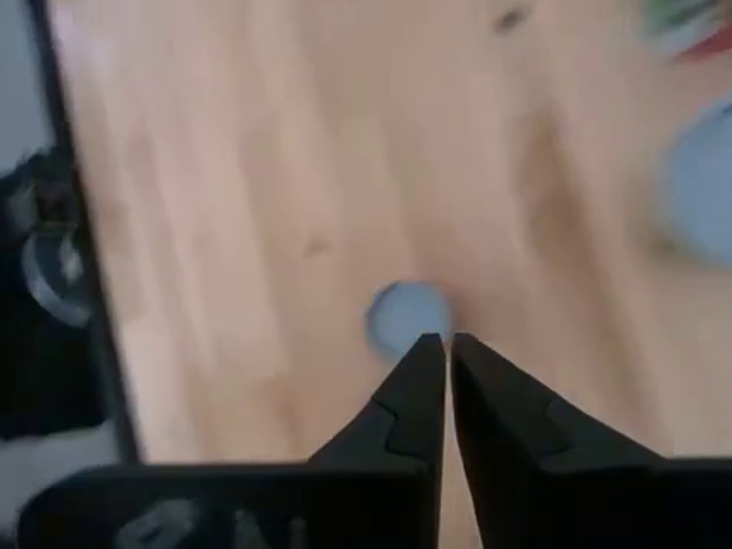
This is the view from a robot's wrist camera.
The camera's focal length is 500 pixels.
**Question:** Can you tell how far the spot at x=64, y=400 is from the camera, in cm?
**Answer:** 70.4 cm

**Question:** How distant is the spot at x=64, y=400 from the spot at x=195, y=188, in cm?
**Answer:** 40.8 cm

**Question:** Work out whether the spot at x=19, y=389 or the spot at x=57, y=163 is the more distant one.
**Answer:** the spot at x=19, y=389

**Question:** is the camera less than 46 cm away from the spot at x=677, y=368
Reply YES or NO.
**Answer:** YES

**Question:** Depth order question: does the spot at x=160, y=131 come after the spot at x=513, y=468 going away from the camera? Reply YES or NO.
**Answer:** YES

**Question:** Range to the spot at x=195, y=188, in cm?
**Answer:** 50.0 cm

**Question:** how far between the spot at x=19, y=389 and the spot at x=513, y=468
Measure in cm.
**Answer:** 82.0 cm

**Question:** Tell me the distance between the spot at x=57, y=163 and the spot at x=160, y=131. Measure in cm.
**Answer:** 12.8 cm

